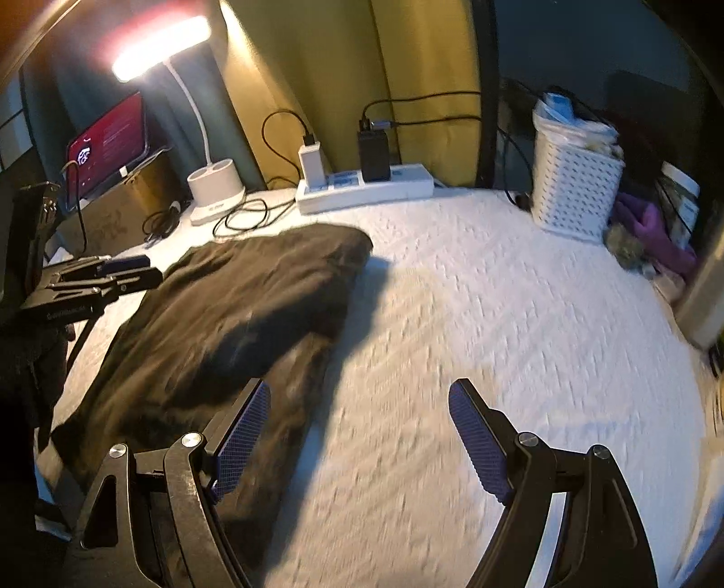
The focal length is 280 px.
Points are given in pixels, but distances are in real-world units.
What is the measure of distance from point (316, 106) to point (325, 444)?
15.45 inches

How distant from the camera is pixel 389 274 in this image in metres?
0.26

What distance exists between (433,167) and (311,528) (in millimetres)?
431

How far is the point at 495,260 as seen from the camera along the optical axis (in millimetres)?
253

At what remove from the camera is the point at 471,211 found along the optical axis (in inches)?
12.48

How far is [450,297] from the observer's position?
232 millimetres

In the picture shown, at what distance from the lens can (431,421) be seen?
167mm

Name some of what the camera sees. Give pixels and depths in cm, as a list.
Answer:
- white bench [498,317]: 20.9 cm

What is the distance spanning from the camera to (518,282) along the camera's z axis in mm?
230

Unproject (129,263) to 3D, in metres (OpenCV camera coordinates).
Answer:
(-0.229, -0.046, 0.204)

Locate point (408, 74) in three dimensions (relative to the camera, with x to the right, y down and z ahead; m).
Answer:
(0.060, -0.290, 0.248)

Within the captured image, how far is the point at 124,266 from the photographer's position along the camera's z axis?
0.20 metres

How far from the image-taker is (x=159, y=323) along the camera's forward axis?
222 millimetres

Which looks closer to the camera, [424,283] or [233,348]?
[233,348]

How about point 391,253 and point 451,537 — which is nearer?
point 451,537

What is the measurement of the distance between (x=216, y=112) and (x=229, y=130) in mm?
41

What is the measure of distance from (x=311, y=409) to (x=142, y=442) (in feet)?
0.47

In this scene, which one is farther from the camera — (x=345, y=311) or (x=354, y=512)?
(x=345, y=311)
